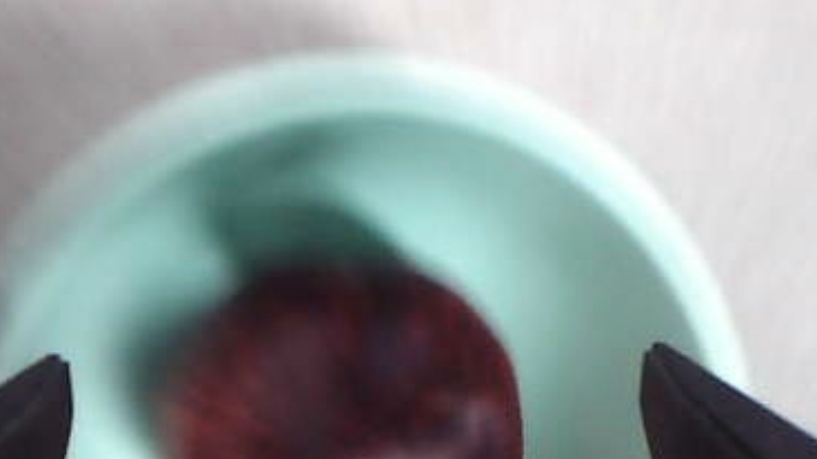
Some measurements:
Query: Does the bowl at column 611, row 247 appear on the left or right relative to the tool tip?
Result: Right.
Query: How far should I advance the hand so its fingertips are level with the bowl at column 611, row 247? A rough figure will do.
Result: 45mm.
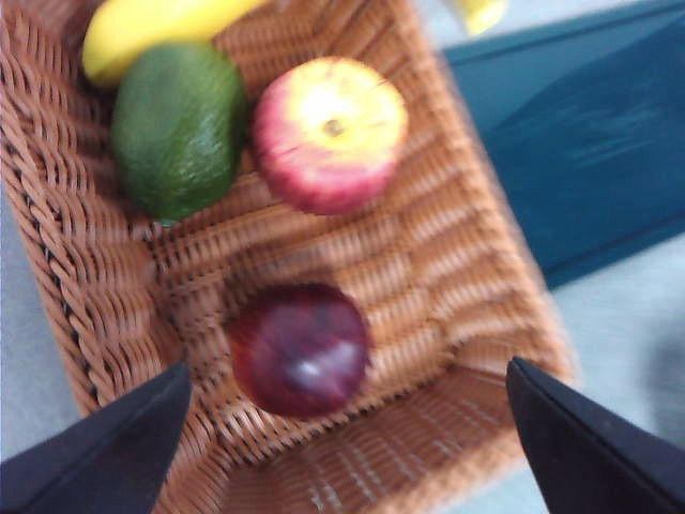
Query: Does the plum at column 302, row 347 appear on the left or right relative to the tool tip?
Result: Left.
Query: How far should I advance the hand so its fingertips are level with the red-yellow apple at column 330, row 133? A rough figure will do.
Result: 109mm.
